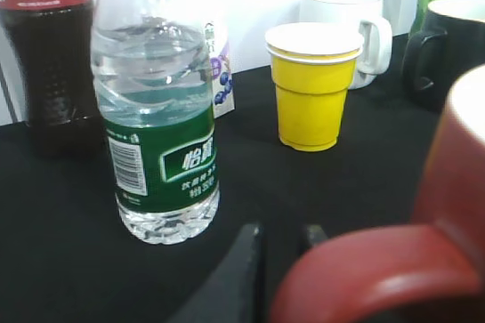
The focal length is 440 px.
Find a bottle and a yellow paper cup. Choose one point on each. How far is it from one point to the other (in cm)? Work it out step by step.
Bottle: at (149, 49), depth: about 19.7 cm
Yellow paper cup: at (313, 55), depth: about 29.4 cm
Gap in the image plane: about 8.4 cm
Depth gap = 29.4 - 19.7 = 9.7 cm
Straight-line distance = sqrt(gap in the image plane^2 + depth gap^2) = sqrt(8.4^2 + 9.7^2) = 12.8 cm
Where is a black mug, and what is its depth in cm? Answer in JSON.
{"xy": [468, 33], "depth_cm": 36.2}
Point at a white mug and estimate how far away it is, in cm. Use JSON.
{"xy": [353, 6], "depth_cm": 41.5}
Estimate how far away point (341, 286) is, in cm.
7.1
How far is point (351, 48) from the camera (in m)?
0.304
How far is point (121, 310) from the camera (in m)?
0.207
